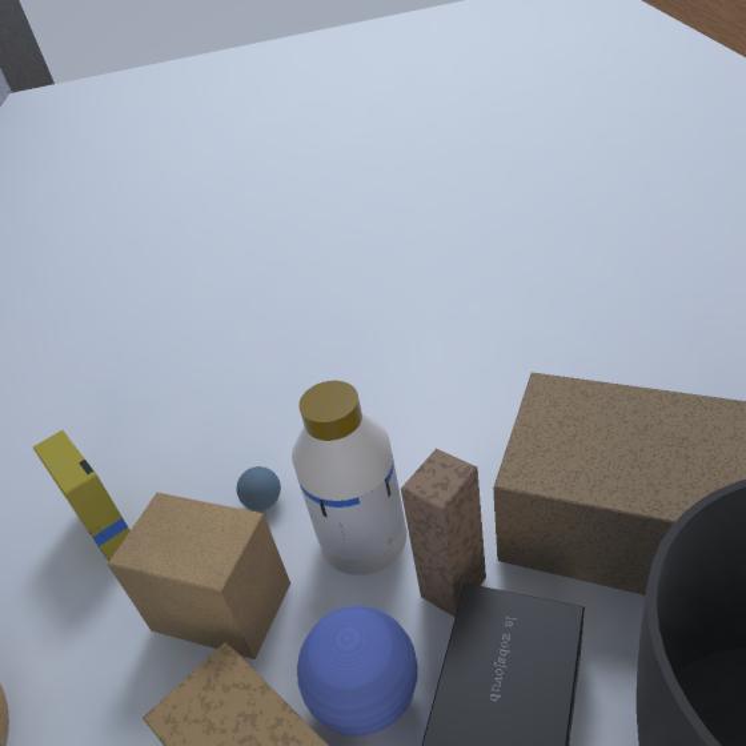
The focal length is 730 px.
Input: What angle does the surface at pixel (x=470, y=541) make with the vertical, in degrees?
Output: About 0 deg
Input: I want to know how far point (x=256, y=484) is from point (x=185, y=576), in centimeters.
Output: About 9.9 centimetres
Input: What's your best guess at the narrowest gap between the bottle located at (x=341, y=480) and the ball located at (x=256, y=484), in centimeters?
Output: About 3.3 centimetres
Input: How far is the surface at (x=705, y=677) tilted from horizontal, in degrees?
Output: About 0 deg
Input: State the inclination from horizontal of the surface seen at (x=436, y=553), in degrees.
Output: About 90 deg
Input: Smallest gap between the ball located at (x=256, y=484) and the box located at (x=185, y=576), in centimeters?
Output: About 3.7 centimetres
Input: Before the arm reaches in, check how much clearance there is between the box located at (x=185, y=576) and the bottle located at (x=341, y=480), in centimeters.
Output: About 2.4 centimetres
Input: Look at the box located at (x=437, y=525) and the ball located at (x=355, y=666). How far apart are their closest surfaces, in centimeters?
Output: About 3.1 centimetres
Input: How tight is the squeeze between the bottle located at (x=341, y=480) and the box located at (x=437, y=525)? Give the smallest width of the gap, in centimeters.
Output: About 2.6 centimetres
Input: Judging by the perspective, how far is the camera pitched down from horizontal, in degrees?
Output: About 40 deg
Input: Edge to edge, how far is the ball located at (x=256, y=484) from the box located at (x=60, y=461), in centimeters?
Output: About 6.7 centimetres
